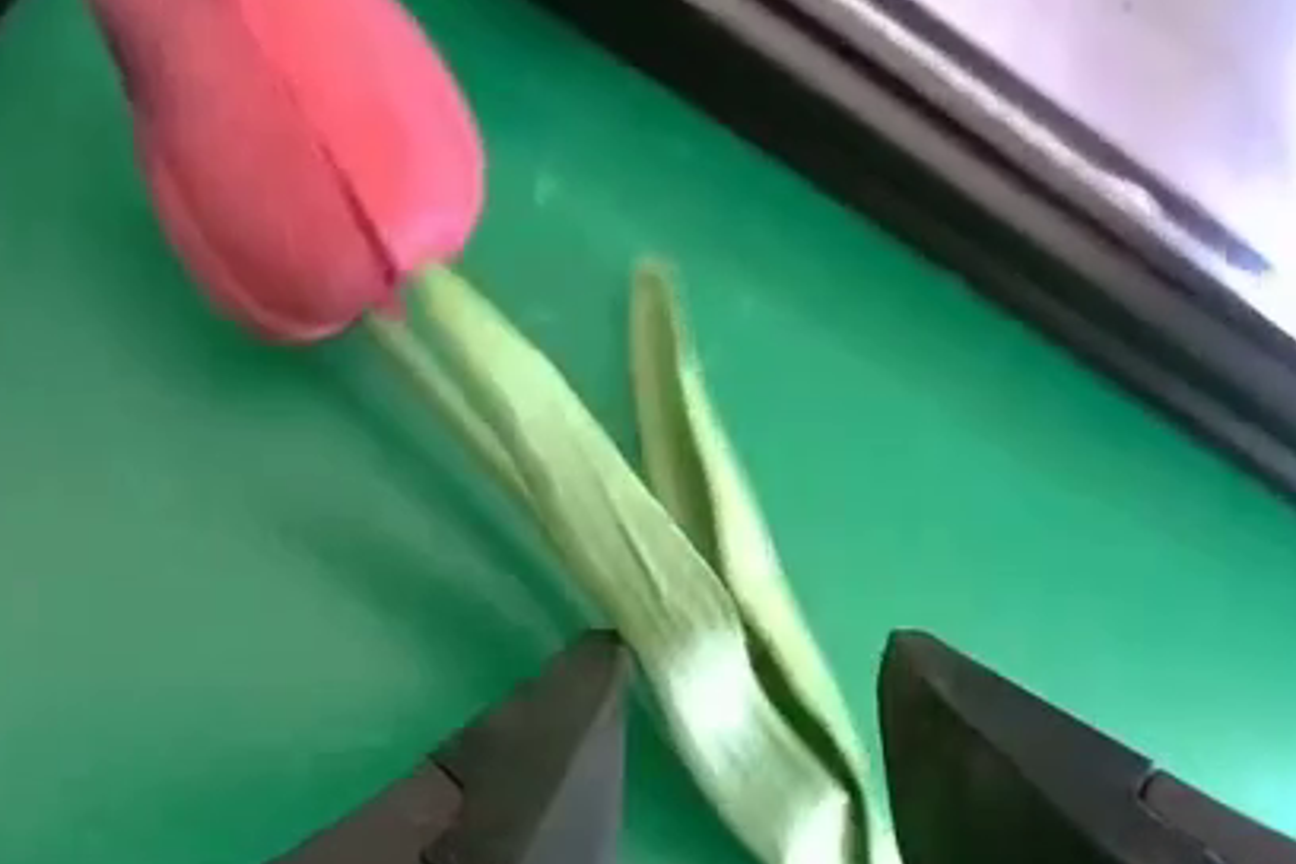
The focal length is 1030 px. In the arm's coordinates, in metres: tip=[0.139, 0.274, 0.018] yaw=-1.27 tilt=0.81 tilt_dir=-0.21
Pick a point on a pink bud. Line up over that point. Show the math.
Pink bud: pixel (287, 122)
Where the gripper would land: (573, 717)
Error right in the image ≈ -0.050 m
Error up in the image ≈ 0.061 m
Image right, in the arm's axes = (cos(yaw), sin(yaw)) = (cos(-1.27), sin(-1.27)) = (0.296, -0.955)
Image up, in the arm's axes = (-sin(yaw), cos(yaw)) = (0.955, 0.296)
Move = error right × image right + error up × image up = -0.050 × (0.296, -0.955) + 0.061 × (0.955, 0.296) = (0.043, 0.066) m
Target = tip + move = (0.139, 0.274) + (0.043, 0.066) = (0.182, 0.340) m
Distance to move = √(0.043² + 0.066²) = 0.079 m
Lined up before the move (within 0.02 m)? 0.079 ≥ 0.02, so no
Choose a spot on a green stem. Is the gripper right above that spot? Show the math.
Green stem: pixel (617, 535)
Where the gripper would land: (573, 717)
Error right in the image ≈ 0.000 m
Error up in the image ≈ 0.023 m
Image right, in the arm's axes = (cos(yaw), sin(yaw)) = (cos(-1.27), sin(-1.27)) = (0.296, -0.955)
Image up, in the arm's axes = (-sin(yaw), cos(yaw)) = (0.955, 0.296)
Move = error right × image right + error up × image up = 0.000 × (0.296, -0.955) + 0.023 × (0.955, 0.296) = (0.022, 0.007) m
Target = tip + move = (0.139, 0.274) + (0.022, 0.007) = (0.161, 0.281) m
Distance to move = √(0.022² + 0.007²) = 0.023 m
Lined up (within 0.02 m)? 0.023 ≥ 0.02, so no
